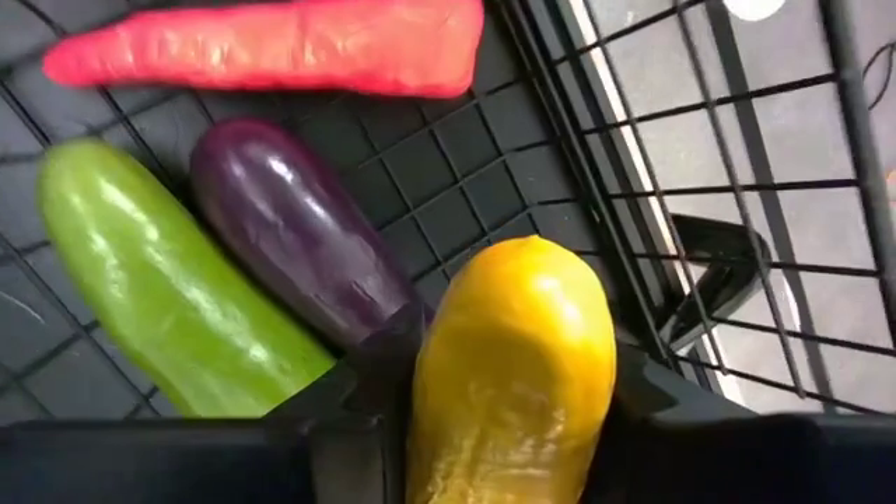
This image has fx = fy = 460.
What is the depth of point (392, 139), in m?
0.20
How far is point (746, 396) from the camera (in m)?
0.29
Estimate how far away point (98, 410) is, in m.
0.18
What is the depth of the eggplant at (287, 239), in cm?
15.7
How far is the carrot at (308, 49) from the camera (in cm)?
15.1
